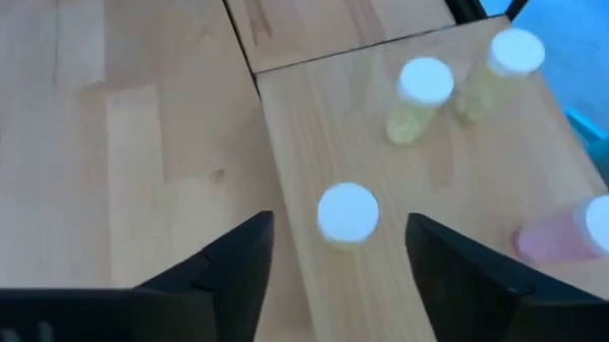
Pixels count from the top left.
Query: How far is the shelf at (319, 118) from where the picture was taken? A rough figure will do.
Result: Around 23 cm.
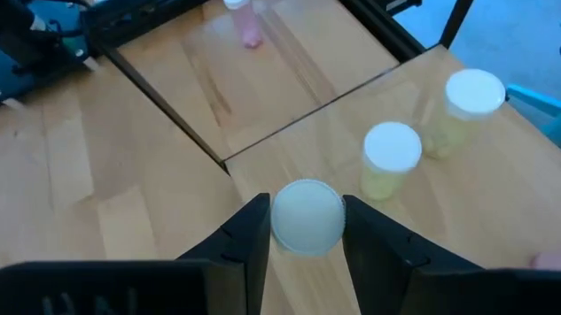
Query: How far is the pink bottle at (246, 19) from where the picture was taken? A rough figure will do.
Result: Around 31 cm.
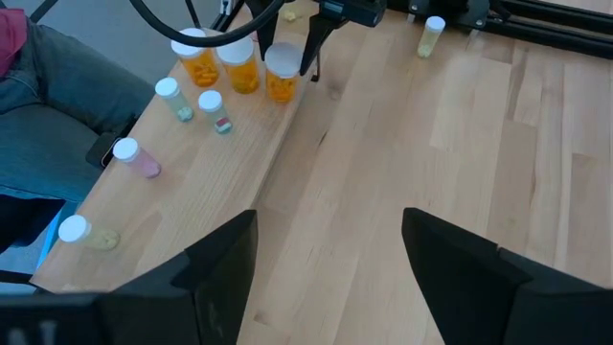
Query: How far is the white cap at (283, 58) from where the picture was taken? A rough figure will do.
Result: Around 36 cm.
